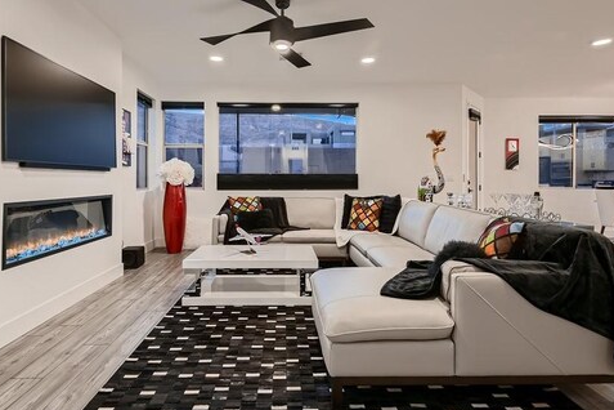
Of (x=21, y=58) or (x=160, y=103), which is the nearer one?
(x=21, y=58)

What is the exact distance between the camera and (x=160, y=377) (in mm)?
2220

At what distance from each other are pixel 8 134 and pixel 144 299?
1.76 m

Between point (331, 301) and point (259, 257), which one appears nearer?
point (331, 301)

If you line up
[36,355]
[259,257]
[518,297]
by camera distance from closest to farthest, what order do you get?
1. [518,297]
2. [36,355]
3. [259,257]

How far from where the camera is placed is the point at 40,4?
2.80 metres

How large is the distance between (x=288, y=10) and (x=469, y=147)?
479cm

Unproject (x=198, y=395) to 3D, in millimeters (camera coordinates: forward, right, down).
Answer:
(2054, -554, 963)

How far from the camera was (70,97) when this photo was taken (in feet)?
10.3

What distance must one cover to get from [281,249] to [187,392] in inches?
78.8

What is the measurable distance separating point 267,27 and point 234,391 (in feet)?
8.69

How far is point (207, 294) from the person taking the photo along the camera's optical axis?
3517mm

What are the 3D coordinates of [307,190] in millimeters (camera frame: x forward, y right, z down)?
(6338, -9, -245)

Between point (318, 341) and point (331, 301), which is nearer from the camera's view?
point (331, 301)

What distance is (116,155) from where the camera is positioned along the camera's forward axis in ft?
13.4

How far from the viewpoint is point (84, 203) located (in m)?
3.58

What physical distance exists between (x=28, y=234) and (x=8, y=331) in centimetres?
68

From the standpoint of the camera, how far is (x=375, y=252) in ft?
12.2

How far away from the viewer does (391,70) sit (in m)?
5.56

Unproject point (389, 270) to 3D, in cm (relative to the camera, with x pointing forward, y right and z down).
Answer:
(274, 55, 44)

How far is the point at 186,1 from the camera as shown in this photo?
330 cm

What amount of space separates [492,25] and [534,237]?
2.62 meters

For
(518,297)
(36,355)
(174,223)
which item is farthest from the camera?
(174,223)
